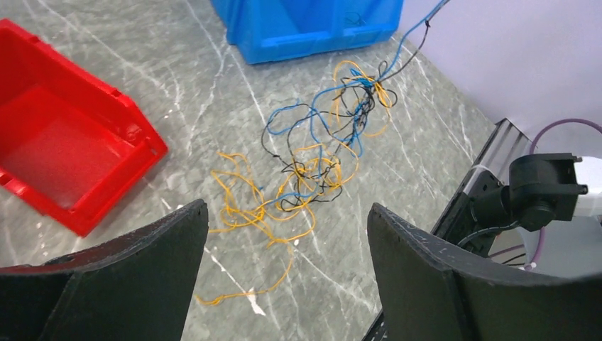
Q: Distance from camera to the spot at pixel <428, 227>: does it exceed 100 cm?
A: No.
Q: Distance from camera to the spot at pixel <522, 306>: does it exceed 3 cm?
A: Yes.
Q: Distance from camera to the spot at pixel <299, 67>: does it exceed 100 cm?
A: No.
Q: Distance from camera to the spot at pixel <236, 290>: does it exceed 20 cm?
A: Yes.
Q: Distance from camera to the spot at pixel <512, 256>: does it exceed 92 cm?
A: No.
